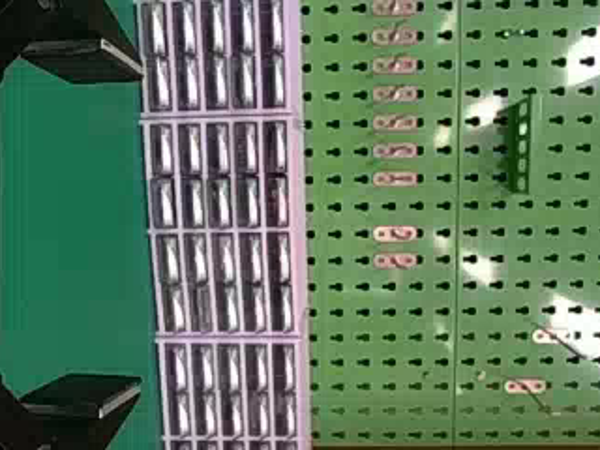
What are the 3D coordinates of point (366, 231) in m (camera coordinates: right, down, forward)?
(0.127, 0.013, 0.760)

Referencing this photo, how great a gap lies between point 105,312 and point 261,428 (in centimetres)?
29.4

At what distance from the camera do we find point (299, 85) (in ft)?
2.23

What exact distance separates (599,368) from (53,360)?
2.850 ft

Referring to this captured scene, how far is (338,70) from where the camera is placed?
719mm

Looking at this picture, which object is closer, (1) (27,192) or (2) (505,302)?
(1) (27,192)

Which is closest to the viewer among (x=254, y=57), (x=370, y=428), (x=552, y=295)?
(x=254, y=57)

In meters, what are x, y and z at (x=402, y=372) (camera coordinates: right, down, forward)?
(0.195, 0.281, 0.754)

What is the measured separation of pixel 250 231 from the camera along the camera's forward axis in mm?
605

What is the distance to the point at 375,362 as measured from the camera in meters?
0.76

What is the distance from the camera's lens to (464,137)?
0.70 m

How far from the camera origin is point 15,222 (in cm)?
40.5

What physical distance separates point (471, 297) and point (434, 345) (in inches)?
4.57

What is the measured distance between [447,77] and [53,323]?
0.68 metres

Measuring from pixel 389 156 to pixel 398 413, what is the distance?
491mm

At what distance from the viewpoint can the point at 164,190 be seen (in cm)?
61.1

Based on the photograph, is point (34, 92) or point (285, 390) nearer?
point (34, 92)

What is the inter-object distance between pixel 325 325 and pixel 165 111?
1.497 feet

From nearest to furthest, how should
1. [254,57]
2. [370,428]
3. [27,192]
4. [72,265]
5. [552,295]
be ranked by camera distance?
[27,192], [72,265], [254,57], [552,295], [370,428]

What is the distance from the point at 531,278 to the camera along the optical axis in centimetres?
70.4

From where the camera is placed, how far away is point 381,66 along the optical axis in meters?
0.70

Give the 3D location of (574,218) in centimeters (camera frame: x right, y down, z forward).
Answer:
(49.5, -1.2, 68.4)

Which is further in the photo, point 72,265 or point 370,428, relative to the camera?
point 370,428
